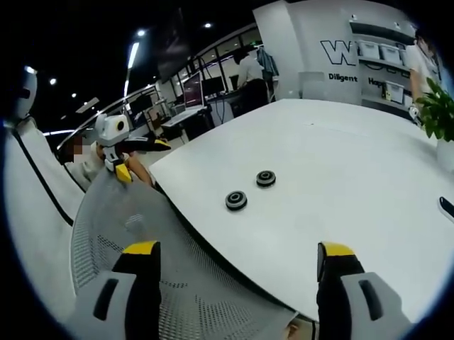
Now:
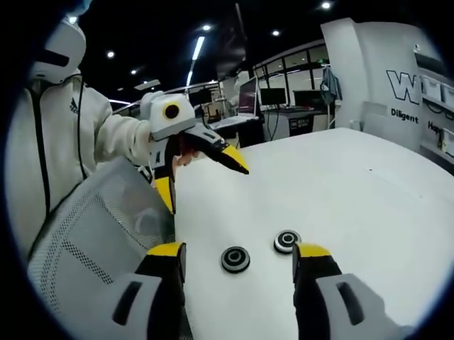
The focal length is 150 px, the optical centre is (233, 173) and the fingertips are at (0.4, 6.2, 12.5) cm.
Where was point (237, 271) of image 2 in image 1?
[240, 206]
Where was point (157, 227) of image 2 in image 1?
[160, 209]
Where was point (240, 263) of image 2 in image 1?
[239, 201]
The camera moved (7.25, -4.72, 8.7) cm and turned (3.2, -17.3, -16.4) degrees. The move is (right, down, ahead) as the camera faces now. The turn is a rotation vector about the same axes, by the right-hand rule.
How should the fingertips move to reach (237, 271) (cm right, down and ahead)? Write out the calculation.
Match in image 1: (240, 206)
Lens distortion: too large to triangulate
Depth ≈ 18.2 cm
Right of the camera ≈ 0.6 cm
Down from the camera ≈ 14.0 cm
Offset = (right, down, depth) - fingertips = (0.6, 14.0, 18.2) - (0.4, 6.2, 12.5) = (0.2, 7.8, 5.7) cm
Between the fingers? no
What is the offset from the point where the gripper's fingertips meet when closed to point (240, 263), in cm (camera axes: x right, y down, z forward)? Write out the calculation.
Match in image 1: (239, 201)
Lens distortion: too large to triangulate
Depth ≈ 18.4 cm
Right of the camera ≈ 0.9 cm
Down from the camera ≈ 12.7 cm
Offset = (right, down, depth) - fingertips = (0.9, 12.7, 18.4) - (0.4, 6.2, 12.5) = (0.5, 6.5, 5.9) cm
Between the fingers? no
